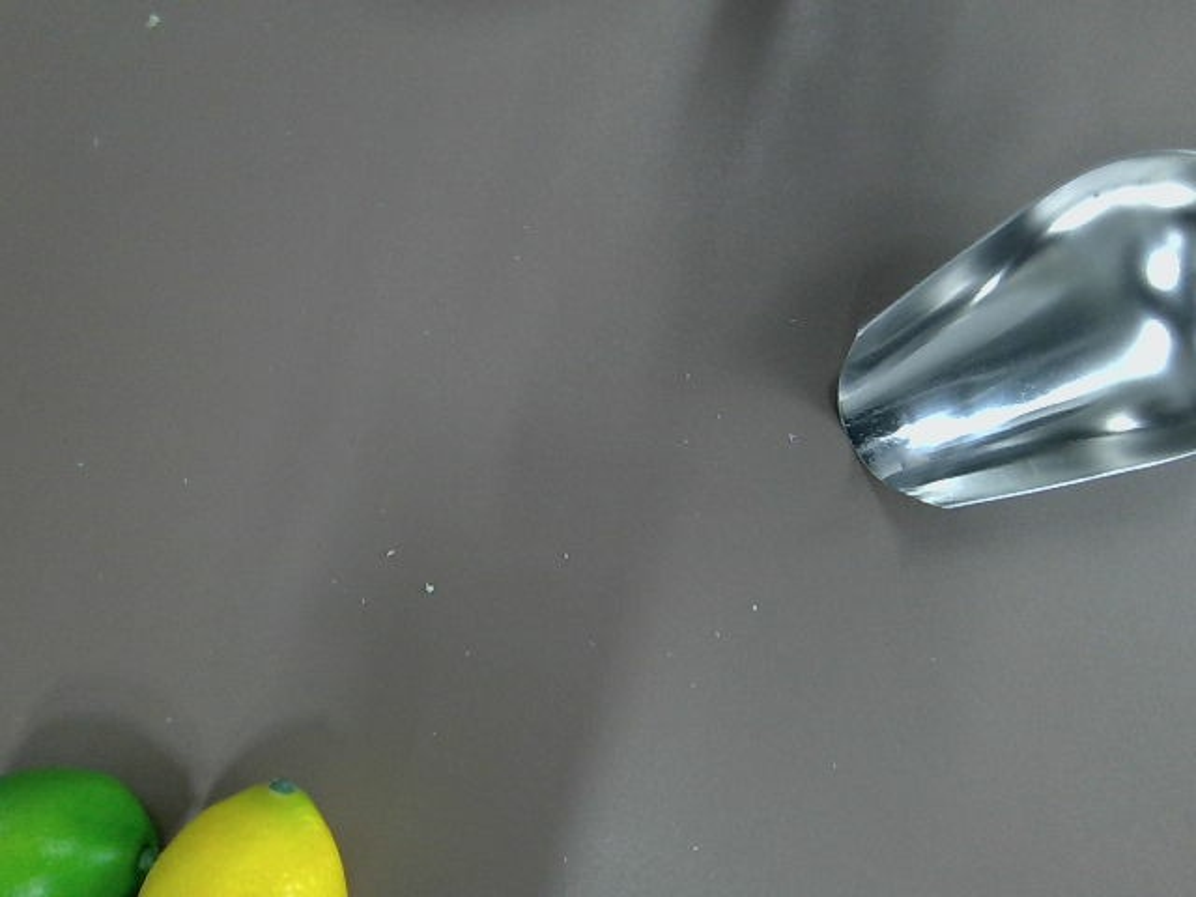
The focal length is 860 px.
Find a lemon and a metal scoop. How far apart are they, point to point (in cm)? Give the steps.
Lemon: at (264, 841), depth ≈ 27.8 cm
Metal scoop: at (1032, 369), depth ≈ 30.0 cm
Offset across the image ≈ 30.1 cm
Depth offset = 30.0 - 27.8 = 2.2 cm
Distance = √(offset across the image² + depth offset²) = √(30.1² + 2.2²) = 30.2 cm
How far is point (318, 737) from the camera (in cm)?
31.8
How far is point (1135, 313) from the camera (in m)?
0.295
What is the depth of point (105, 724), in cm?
32.2
